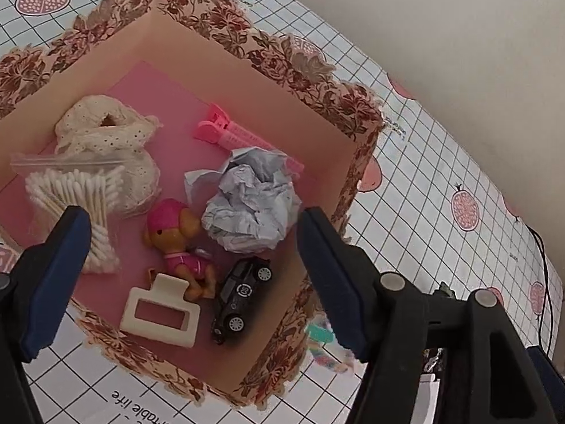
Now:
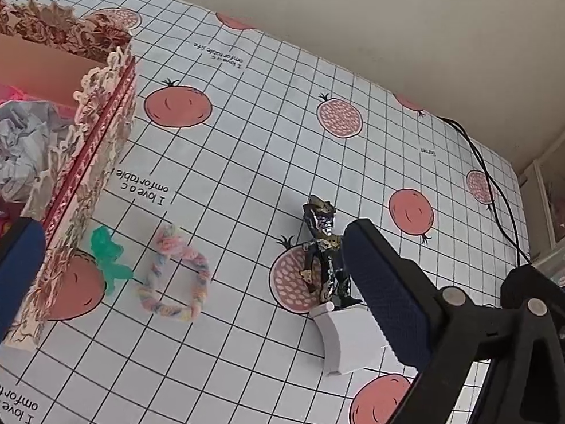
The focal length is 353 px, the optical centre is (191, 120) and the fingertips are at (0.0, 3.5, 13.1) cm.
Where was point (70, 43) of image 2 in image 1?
[309, 94]
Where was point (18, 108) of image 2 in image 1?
[262, 159]
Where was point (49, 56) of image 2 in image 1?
[270, 92]
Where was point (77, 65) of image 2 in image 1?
[303, 115]
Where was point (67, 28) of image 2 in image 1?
[314, 81]
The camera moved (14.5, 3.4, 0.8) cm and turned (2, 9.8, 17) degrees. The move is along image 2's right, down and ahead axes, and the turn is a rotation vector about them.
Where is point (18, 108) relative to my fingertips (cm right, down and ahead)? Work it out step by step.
Match in image 1: (262, 159)
Lens distortion: too large to triangulate
Depth ~ 24.4 cm
Right of the camera ~ -13.1 cm
Down from the camera ~ -0.9 cm
Offset = (right, down, depth) - fingertips = (-13.1, -0.9, 24.4) - (0.0, 3.5, 13.1) = (-13.1, -4.4, 11.3) cm
Between the fingers? no
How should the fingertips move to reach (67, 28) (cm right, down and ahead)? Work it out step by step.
Match in image 1: (314, 81)
Lens distortion: too large to triangulate
Depth ~ 27.6 cm
Right of the camera ~ -10.4 cm
Down from the camera ~ -7.7 cm
Offset = (right, down, depth) - fingertips = (-10.4, -7.7, 27.6) - (0.0, 3.5, 13.1) = (-10.4, -11.2, 14.5) cm
Between the fingers? no
